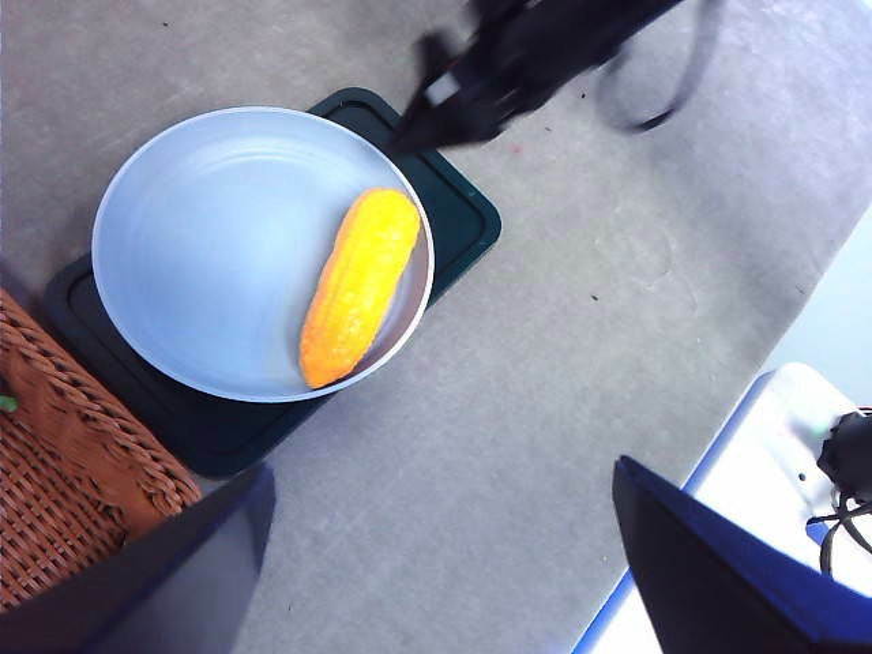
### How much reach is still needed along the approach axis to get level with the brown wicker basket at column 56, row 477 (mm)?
177 mm

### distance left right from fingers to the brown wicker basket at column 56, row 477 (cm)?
20.9 cm left

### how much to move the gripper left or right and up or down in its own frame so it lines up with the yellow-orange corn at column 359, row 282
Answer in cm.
5.2 cm left; 3.1 cm down

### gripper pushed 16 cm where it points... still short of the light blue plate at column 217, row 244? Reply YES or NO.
YES

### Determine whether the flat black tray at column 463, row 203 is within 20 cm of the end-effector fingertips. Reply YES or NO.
NO

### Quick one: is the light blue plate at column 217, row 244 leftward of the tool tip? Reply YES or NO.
YES

